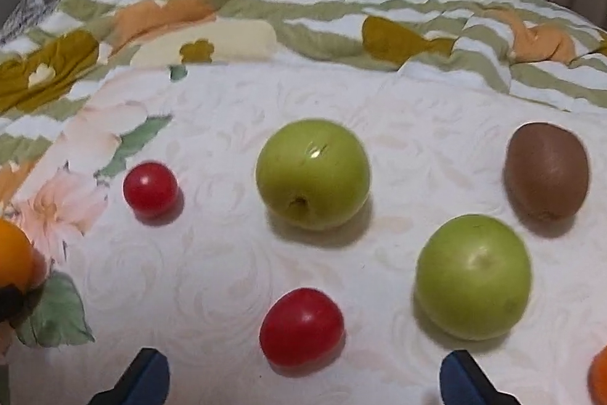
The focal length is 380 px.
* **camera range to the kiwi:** 16.3 centimetres
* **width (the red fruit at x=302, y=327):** 3.4 centimetres
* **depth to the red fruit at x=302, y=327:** 14.1 centimetres
